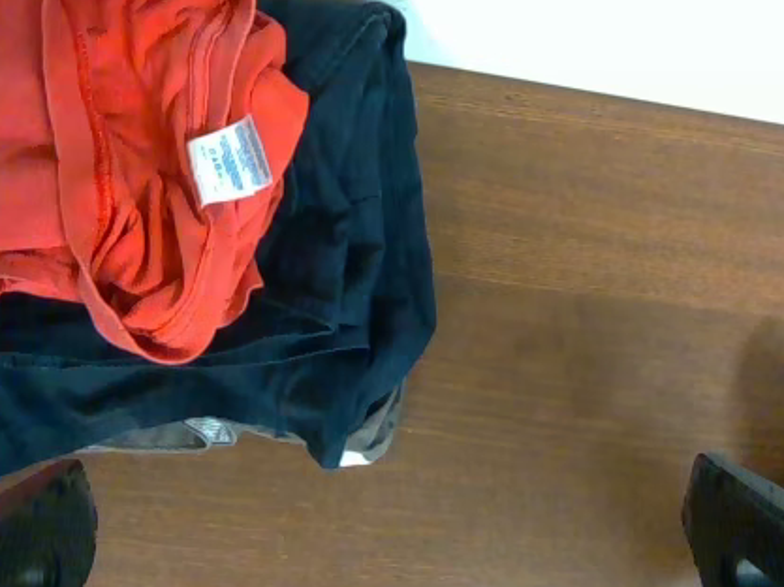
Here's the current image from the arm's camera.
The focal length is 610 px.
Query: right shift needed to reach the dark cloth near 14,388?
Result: no
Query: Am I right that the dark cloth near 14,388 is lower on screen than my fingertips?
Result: no
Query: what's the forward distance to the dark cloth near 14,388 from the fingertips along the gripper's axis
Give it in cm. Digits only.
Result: 17.5
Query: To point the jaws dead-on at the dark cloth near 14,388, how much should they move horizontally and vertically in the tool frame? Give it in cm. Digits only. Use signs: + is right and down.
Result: -19.0, 11.2
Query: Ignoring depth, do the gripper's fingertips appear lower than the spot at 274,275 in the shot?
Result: yes
